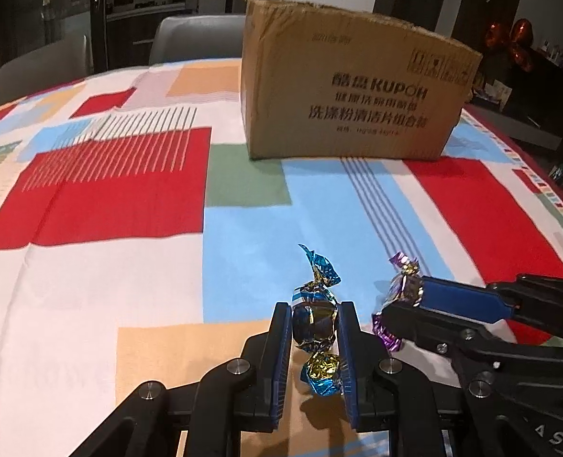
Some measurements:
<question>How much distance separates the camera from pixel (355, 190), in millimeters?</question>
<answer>approximately 262mm</answer>
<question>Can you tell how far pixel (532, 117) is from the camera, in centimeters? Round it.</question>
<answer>approximately 213cm</answer>
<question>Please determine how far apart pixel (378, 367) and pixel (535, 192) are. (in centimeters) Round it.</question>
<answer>approximately 44cm</answer>
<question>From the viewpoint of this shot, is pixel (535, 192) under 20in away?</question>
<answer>yes</answer>
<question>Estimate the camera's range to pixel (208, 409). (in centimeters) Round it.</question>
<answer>approximately 6cm</answer>
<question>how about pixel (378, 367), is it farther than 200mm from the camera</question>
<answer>no</answer>
